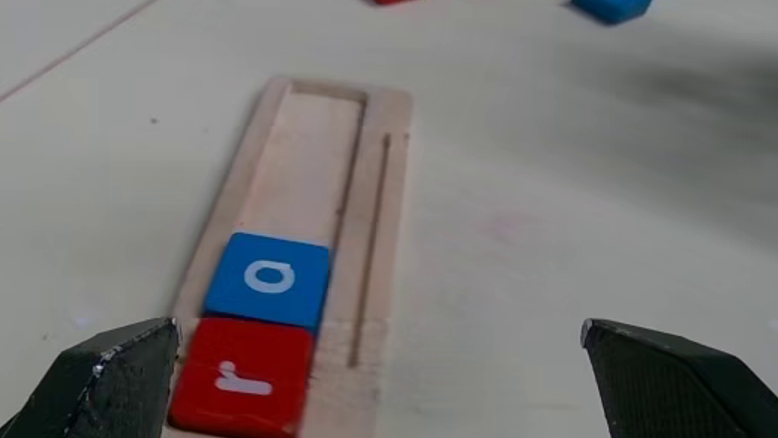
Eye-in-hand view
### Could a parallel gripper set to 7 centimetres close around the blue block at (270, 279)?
Yes

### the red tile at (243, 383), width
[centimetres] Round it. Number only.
3

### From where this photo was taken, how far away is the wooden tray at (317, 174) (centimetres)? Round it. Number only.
21

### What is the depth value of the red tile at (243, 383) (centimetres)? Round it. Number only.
15

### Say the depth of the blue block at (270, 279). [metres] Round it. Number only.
0.17

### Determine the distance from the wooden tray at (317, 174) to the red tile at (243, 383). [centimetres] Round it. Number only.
9

